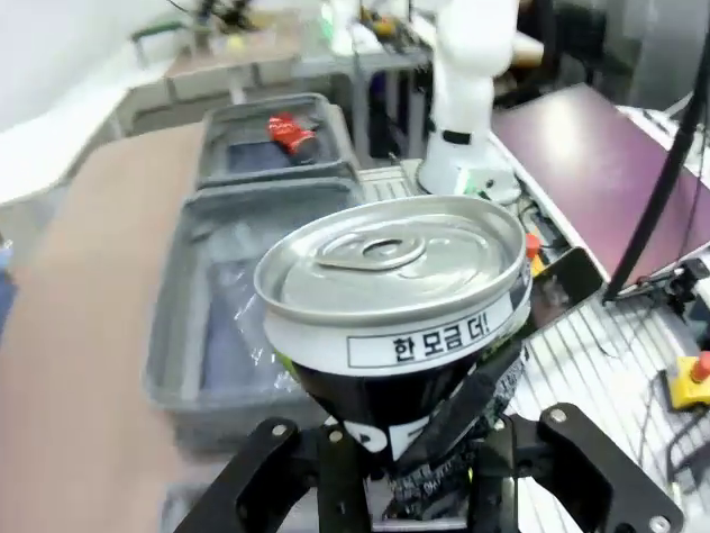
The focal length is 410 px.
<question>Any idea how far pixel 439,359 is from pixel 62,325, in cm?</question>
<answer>Somewhere around 56.4 centimeters.</answer>
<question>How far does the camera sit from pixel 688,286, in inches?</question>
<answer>The depth is 21.4 inches.</answer>
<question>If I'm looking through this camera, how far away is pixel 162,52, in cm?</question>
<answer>Roughly 162.1 centimeters.</answer>
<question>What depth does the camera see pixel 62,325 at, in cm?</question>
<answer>Depth: 45.5 centimeters.</answer>
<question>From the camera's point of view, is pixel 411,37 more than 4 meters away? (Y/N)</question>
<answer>N</answer>
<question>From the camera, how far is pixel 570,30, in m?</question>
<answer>It's roughly 2.235 meters from the lens.</answer>
